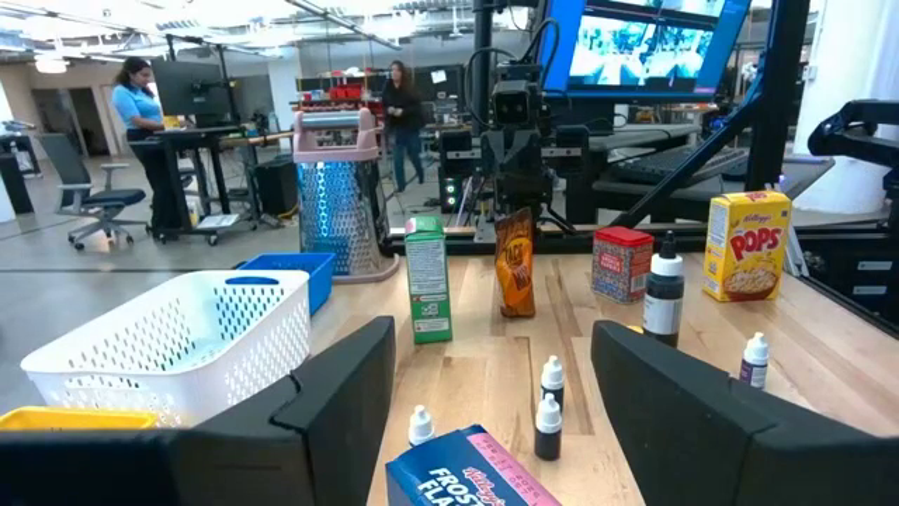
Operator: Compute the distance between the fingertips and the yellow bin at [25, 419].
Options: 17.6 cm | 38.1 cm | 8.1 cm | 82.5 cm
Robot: 38.1 cm
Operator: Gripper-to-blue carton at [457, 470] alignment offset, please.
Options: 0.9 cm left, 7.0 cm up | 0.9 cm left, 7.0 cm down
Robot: 0.9 cm left, 7.0 cm down
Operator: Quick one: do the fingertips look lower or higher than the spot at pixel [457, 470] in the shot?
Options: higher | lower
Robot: higher
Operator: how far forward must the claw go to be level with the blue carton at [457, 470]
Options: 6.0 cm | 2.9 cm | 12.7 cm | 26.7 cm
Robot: 2.9 cm
